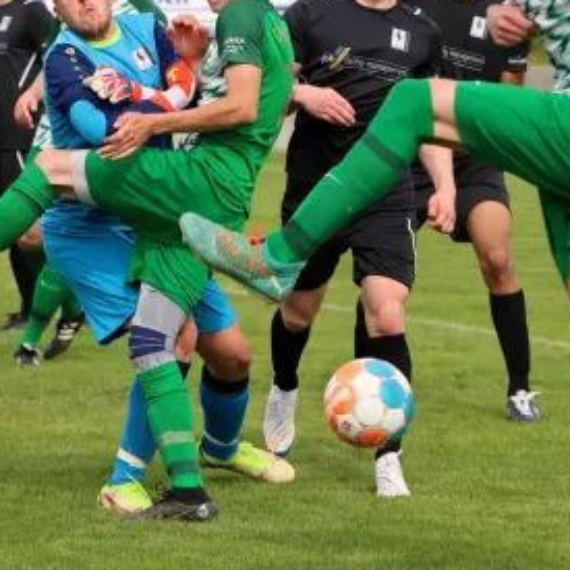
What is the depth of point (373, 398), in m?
8.909
